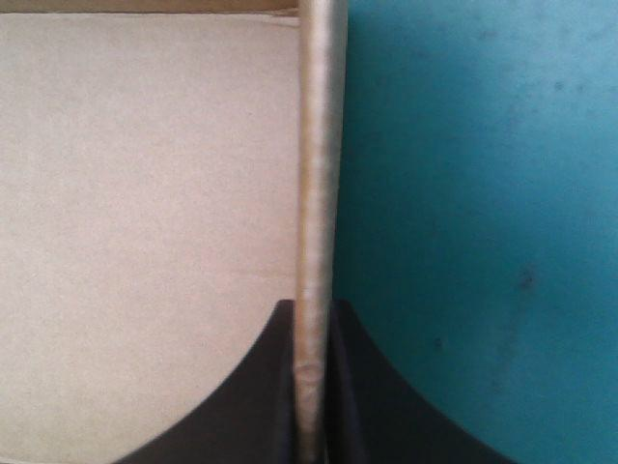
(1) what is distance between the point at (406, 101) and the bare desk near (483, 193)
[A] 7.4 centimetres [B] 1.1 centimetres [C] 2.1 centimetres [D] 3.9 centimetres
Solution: D
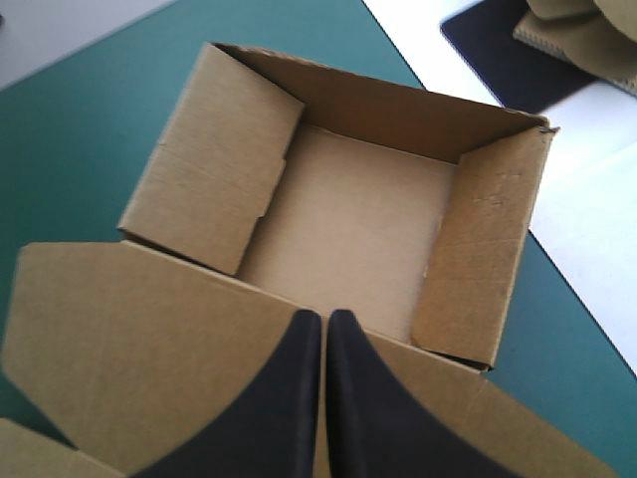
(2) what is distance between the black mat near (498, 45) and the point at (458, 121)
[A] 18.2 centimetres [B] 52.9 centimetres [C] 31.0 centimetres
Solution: A
